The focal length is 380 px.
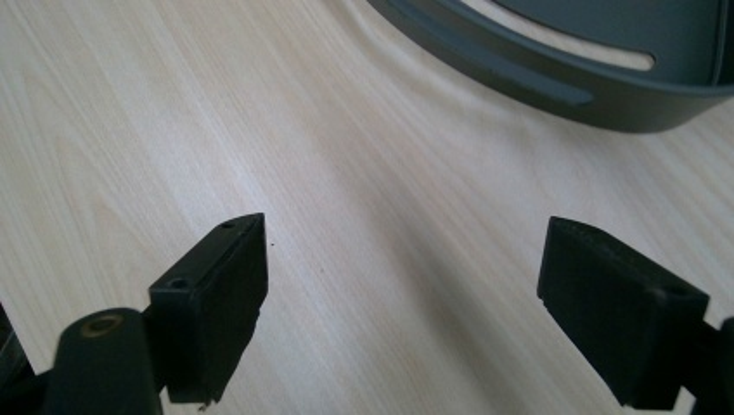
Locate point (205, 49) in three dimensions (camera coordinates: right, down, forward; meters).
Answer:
(-0.080, -0.078, 0.185)

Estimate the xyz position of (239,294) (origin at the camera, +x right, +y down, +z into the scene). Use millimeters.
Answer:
(-27, 19, 81)

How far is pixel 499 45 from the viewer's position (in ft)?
0.439

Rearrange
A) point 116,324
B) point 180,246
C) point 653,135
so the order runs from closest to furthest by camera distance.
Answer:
point 116,324 < point 653,135 < point 180,246

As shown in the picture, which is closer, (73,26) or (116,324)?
(116,324)

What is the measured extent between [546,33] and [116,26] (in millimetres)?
210

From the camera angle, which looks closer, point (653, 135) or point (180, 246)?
point (653, 135)

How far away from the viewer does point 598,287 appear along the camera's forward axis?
0.077m

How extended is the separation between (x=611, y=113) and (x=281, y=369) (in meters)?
0.172

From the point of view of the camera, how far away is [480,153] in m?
0.163

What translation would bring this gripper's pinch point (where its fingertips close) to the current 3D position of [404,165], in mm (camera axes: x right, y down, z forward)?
(8, -25, 55)

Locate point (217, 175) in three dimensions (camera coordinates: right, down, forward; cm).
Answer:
(-7.1, -1.5, 17.9)

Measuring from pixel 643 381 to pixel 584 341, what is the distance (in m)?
0.016

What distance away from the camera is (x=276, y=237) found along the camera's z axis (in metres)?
0.173

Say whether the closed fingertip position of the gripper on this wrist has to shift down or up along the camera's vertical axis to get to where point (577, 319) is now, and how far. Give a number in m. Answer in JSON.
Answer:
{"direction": "down", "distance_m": 0.019}

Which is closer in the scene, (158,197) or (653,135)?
(653,135)

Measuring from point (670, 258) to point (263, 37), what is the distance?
20.3 cm

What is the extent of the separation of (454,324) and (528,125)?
0.091 meters

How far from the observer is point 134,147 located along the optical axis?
0.186 metres

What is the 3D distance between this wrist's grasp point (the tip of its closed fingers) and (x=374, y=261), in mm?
57

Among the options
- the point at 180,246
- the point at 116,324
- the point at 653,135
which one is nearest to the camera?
the point at 116,324

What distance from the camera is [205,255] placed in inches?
3.01

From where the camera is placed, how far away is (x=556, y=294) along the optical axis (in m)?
0.092

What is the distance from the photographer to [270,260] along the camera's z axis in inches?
6.79

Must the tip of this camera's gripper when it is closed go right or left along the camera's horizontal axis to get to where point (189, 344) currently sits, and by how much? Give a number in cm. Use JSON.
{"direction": "left", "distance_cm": 4.0}

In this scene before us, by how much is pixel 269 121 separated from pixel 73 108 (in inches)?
4.20

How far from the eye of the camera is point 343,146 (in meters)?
0.172
